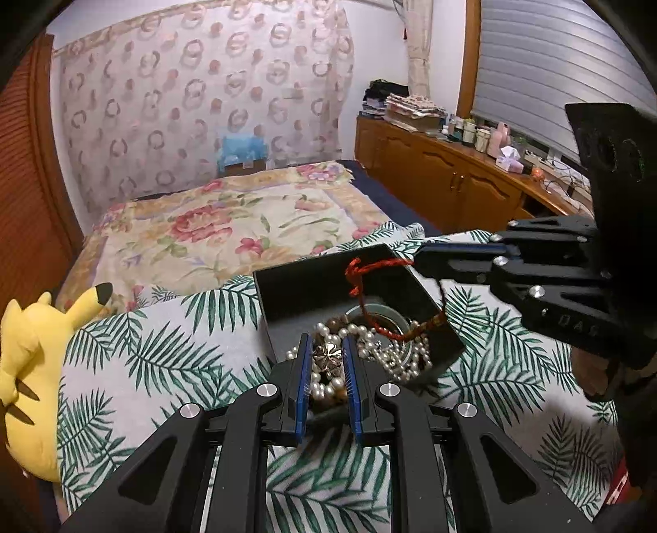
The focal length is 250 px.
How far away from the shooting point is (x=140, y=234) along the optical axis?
824 millimetres

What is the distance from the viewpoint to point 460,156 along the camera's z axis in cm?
114.3

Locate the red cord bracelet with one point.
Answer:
(369, 287)

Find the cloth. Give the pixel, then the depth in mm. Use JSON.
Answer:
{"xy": [172, 361], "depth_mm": 193}

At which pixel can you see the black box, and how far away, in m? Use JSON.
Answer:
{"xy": [311, 287], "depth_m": 0.229}

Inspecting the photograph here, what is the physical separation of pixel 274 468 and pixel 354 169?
140.6 cm

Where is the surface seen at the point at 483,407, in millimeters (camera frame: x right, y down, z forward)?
(140, 116, 175)

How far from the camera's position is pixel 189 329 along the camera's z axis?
22.0 centimetres

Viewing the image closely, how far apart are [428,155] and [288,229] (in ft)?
3.55

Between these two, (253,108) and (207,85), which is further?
(253,108)

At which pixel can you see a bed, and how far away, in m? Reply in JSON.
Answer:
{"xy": [229, 222], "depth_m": 0.900}

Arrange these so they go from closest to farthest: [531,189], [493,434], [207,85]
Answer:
1. [493,434]
2. [531,189]
3. [207,85]

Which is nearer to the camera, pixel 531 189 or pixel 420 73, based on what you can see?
pixel 531 189

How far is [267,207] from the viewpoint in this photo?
0.99 metres

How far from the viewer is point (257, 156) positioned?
5.427 feet

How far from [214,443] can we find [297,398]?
0.03 meters

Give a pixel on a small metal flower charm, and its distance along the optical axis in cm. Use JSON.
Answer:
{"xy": [327, 357], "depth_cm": 17.2}

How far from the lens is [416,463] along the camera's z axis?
1.89 inches

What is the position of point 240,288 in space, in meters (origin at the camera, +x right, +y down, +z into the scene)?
(-0.094, 0.010, 0.260)

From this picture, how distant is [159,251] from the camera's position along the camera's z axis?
0.75 m

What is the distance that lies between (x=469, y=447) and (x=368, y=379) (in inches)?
1.84

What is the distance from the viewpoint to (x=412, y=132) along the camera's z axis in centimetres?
139.9
